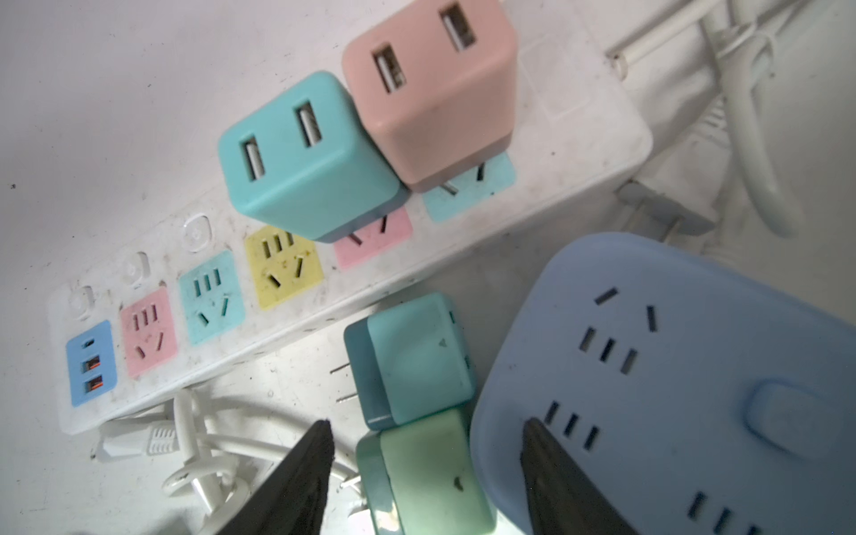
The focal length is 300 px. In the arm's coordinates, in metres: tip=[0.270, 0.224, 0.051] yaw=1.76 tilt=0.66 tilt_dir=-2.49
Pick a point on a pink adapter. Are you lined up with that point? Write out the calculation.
Pink adapter: pixel (435, 92)
Going straight down, the gripper lands at: (439, 413)
Offset right in the picture ~ 0.014 m
Offset up in the picture ~ 0.084 m
Picture right, in the arm's axes = (cos(yaw), sin(yaw)) = (cos(1.76), sin(1.76)) = (-0.188, 0.982)
Picture up, in the arm's axes = (-sin(yaw), cos(yaw)) = (-0.982, -0.188)
Move = offset right * picture right + offset up * picture up = 0.014 * (-0.188, 0.982) + 0.084 * (-0.982, -0.188) = (-0.085, -0.002) m
Goal = tip + move = (0.270, 0.224) + (-0.085, -0.002) = (0.185, 0.222) m
Length of the move = sqrt((-0.085)**2 + (-0.002)**2) = 0.085 m
Lined up (within 0.02 m)? 0.085 >= 0.02, so no
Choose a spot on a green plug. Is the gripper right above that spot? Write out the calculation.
Green plug: pixel (426, 478)
Going straight down, the gripper lands at: (439, 413)
Offset right in the picture ~ -0.004 m
Offset up in the picture ~ -0.022 m
Picture right, in the arm's axes = (cos(yaw), sin(yaw)) = (cos(1.76), sin(1.76)) = (-0.188, 0.982)
Picture up, in the arm's axes = (-sin(yaw), cos(yaw)) = (-0.982, -0.188)
Move = offset right * picture right + offset up * picture up = -0.004 * (-0.188, 0.982) + (-0.022) * (-0.982, -0.188) = (0.022, 0.000) m
Goal = tip + move = (0.270, 0.224) + (0.022, 0.000) = (0.292, 0.224) m
Length of the move = sqrt(0.022**2 + 0.000**2) = 0.022 m
Lined up (within 0.02 m)? 0.022 >= 0.02, so no
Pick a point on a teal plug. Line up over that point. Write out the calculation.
Teal plug: pixel (417, 357)
Going straight down, the gripper lands at: (439, 413)
Offset right in the picture ~ -0.008 m
Offset up in the picture ~ 0.019 m
Picture right, in the arm's axes = (cos(yaw), sin(yaw)) = (cos(1.76), sin(1.76)) = (-0.188, 0.982)
Picture up, in the arm's axes = (-sin(yaw), cos(yaw)) = (-0.982, -0.188)
Move = offset right * picture right + offset up * picture up = -0.008 * (-0.188, 0.982) + 0.019 * (-0.982, -0.188) = (-0.017, -0.011) m
Goal = tip + move = (0.270, 0.224) + (-0.017, -0.011) = (0.253, 0.213) m
Length of the move = sqrt((-0.017)**2 + (-0.011)**2) = 0.02025 m
Already lined up (within 0.02 m)? 0.02025 >= 0.02, so no
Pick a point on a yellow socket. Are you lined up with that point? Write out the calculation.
Yellow socket: pixel (284, 266)
Going straight down, the gripper lands at: (439, 413)
Offset right in the picture ~ -0.068 m
Offset up in the picture ~ 0.053 m
Picture right, in the arm's axes = (cos(yaw), sin(yaw)) = (cos(1.76), sin(1.76)) = (-0.188, 0.982)
Picture up, in the arm's axes = (-sin(yaw), cos(yaw)) = (-0.982, -0.188)
Move = offset right * picture right + offset up * picture up = -0.068 * (-0.188, 0.982) + 0.053 * (-0.982, -0.188) = (-0.039, -0.077) m
Goal = tip + move = (0.270, 0.224) + (-0.039, -0.077) = (0.231, 0.147) m
Length of the move = sqrt((-0.039)**2 + (-0.077)**2) = 0.086 m
Lined up (within 0.02 m)? 0.086 >= 0.02, so no
